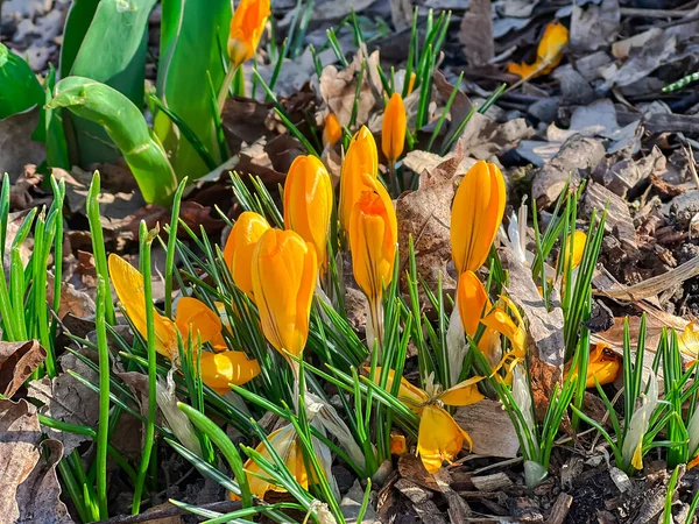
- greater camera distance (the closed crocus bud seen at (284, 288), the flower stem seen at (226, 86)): the flower stem
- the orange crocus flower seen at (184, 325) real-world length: 56 mm
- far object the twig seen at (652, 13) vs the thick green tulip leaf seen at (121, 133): the twig
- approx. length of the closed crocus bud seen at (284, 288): 34 mm
